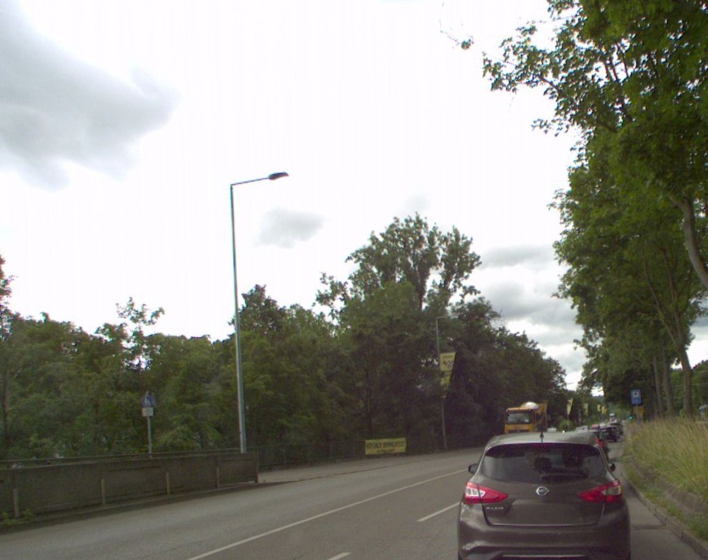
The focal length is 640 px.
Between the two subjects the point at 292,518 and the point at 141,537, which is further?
the point at 292,518

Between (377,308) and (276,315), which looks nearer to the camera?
(276,315)

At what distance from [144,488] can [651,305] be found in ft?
64.7

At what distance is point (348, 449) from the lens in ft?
135

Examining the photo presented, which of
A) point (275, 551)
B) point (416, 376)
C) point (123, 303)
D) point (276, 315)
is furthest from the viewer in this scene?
point (416, 376)

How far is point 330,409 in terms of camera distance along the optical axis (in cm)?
3834

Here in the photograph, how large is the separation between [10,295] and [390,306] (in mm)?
33299

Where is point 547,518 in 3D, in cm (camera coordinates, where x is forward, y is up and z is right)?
(553, -218, 180)

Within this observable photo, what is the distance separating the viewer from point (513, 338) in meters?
70.6

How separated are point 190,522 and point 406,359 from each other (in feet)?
116

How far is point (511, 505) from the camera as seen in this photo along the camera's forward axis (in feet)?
18.5

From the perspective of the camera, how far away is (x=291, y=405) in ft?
113

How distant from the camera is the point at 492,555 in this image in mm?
5508

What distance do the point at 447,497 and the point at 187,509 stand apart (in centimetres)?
565

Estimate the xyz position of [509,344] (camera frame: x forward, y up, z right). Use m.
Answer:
(69.17, -6.66, 17.19)

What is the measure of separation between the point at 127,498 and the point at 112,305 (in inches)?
792

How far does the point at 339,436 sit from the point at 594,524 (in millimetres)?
34328

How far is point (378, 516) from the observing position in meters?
11.3

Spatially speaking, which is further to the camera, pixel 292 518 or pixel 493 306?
pixel 493 306

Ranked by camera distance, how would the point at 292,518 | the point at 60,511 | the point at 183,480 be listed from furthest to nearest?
the point at 183,480 → the point at 60,511 → the point at 292,518

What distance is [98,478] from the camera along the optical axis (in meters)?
14.2

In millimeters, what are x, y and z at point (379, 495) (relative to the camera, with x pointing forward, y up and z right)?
(15177, -5115, 587)

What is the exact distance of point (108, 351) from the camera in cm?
3594
